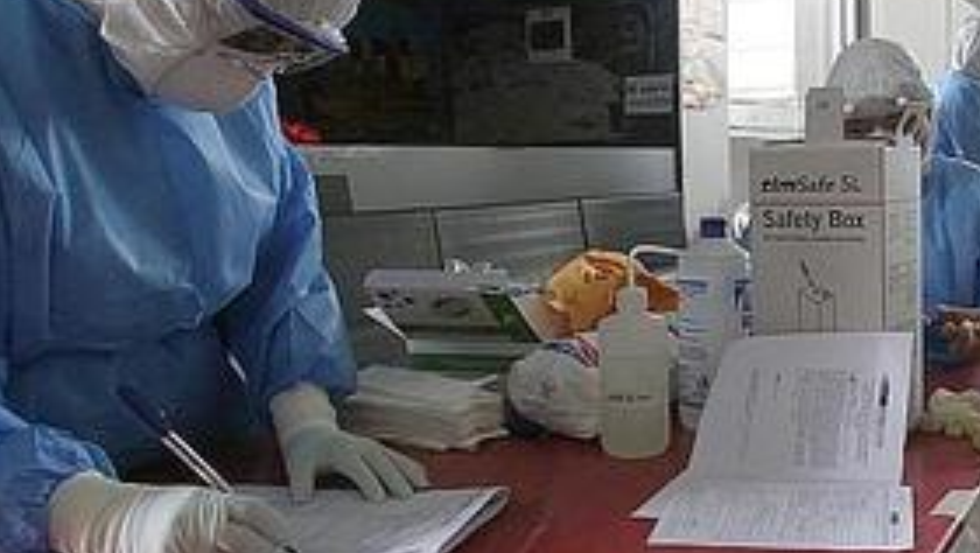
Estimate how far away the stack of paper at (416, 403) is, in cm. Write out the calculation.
Edge pixels: (346, 401), (506, 420)
True span ≈ 16.7 cm
Span in pixels = √((506 − 346)² + (420 − 401)²) = 161 px
Focal length ≈ 1210 px
Depth = focal length × true span ÷ span in pixels = 1210 × 16.7 ÷ 161 = 125.5 cm
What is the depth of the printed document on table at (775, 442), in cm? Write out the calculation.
Edge pixels: (634, 512), (914, 510)
True span ≈ 25.1 cm
Span in pixels = √((914 − 634)² + (512 − 510)²) = 280 px
Depth = focal length × true span ÷ span in pixels = 1210 × 25.1 ÷ 280 = 108.5 cm
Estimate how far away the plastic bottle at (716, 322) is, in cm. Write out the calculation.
Edge pixels: (700, 219), (695, 427)
True span ≈ 21.5 cm
Span in pixels = √((700 − 695)² + (427 − 219)²) = 208 px
Depth = focal length × true span ÷ span in pixels = 1210 × 21.5 ÷ 208 = 125.1 cm
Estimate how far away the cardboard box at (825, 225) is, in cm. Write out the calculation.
Edge pixels: (834, 142), (834, 332)
True span ≈ 19.2 cm
Span in pixels = 332 − 142 = 190 px
Depth = focal length × true span ÷ span in pixels = 1210 × 19.2 ÷ 190 = 122.3 cm
